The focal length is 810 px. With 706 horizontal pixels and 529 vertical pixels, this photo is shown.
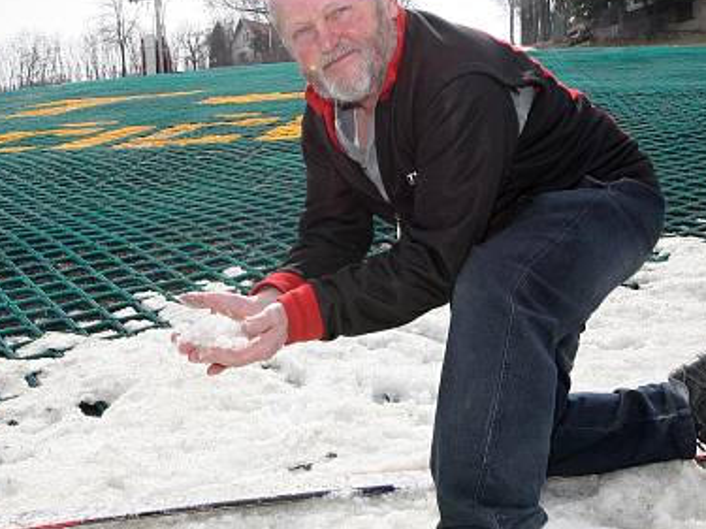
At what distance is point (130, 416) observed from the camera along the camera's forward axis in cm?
227

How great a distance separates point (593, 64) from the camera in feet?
40.9

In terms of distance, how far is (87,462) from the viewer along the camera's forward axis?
202 cm

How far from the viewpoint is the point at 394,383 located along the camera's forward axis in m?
2.45

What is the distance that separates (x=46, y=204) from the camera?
16.5ft

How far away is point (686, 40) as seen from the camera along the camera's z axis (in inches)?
1217

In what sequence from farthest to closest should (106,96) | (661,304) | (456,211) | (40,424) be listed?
(106,96) > (661,304) > (40,424) > (456,211)

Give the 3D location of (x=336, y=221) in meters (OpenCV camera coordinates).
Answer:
(-0.04, -0.10, 1.87)

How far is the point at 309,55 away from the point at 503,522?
0.93 meters

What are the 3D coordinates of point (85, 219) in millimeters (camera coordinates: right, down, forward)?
(-1544, -261, 4665)

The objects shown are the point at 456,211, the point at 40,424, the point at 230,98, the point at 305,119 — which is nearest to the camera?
the point at 456,211

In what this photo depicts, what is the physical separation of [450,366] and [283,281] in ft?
1.56

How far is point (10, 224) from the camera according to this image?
457 cm

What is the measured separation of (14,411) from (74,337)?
1.97ft

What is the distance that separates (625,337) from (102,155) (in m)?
5.11

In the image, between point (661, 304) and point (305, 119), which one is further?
point (661, 304)

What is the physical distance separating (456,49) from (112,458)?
4.32 feet

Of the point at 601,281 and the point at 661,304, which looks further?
the point at 661,304

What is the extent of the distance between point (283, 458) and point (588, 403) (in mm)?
744

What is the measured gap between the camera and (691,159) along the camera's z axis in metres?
5.43

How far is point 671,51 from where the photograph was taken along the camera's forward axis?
1411 cm

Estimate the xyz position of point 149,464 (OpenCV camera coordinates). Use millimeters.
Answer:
(-508, 498, 2014)
